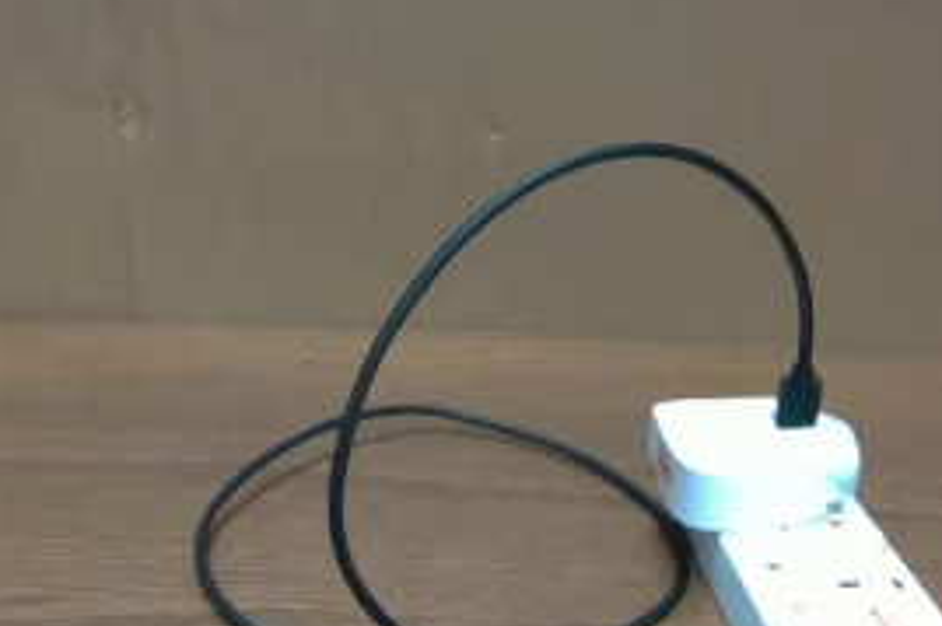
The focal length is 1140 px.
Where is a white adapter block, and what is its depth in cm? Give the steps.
Position in the image: (747, 470)
Endpoints: (653, 465), (859, 465)
Size in the image = 859 - 653 = 206 px
True size ~ 7.1 cm
Distance from the camera = focal length * true size / size in the image = 1140 * 7.1 / 206 = 39.3 cm
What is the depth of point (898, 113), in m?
0.555
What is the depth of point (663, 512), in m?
0.456
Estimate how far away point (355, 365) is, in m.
0.586
